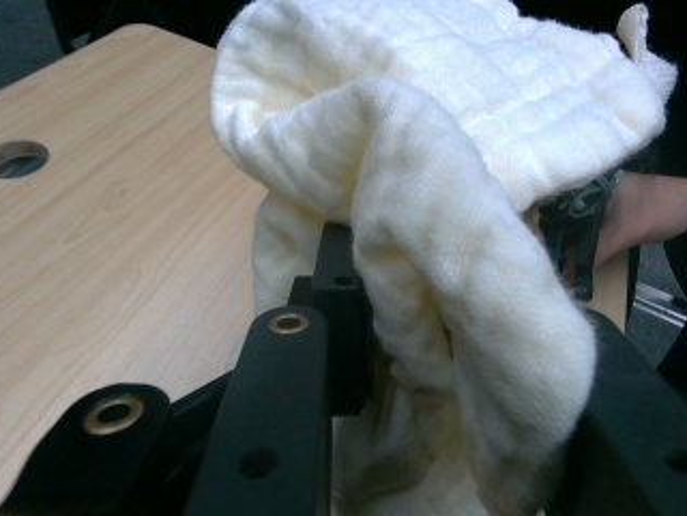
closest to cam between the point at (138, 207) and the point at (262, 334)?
The point at (262, 334)
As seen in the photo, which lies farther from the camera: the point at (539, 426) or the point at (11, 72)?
The point at (11, 72)
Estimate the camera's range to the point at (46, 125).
Roughly 0.437m
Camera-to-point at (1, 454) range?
Roughly 0.265m
